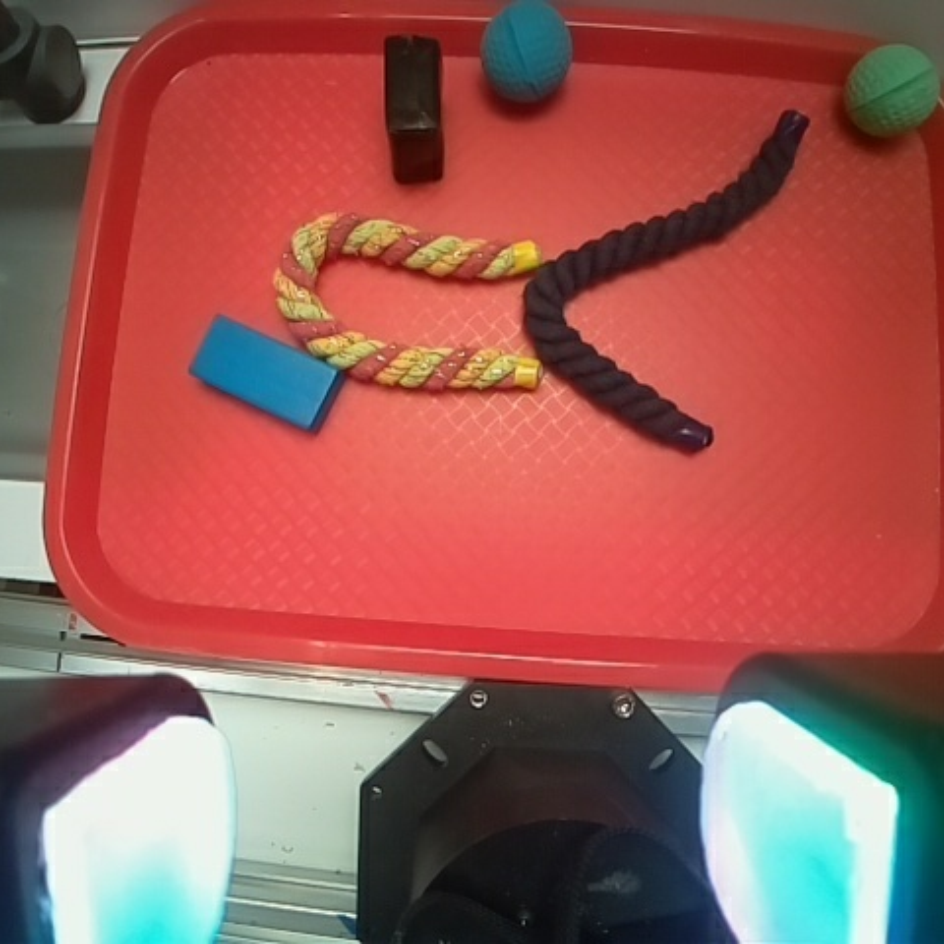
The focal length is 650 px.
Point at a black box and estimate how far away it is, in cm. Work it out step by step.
Position in the image: (415, 109)
Edge pixels: (386, 110), (441, 109)
Size in the image = sqrt((441 - 386)^2 + (110 - 109)^2) = 55 px
Physical size ≈ 2.3 cm
Depth = focal length * physical size / size in the image = 650 * 2.3 / 55 = 27.2 cm
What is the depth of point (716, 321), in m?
0.289
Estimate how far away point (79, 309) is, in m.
0.286
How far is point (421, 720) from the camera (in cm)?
28.6
